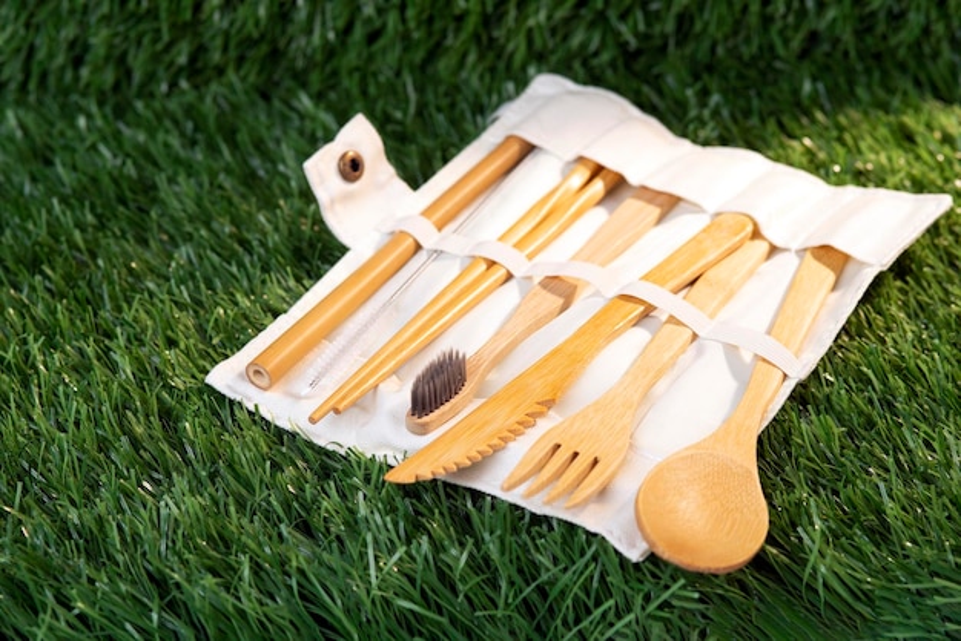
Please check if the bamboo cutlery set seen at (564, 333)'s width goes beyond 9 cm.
Yes.

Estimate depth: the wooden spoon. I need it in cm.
76.5

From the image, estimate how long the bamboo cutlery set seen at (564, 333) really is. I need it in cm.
33.1

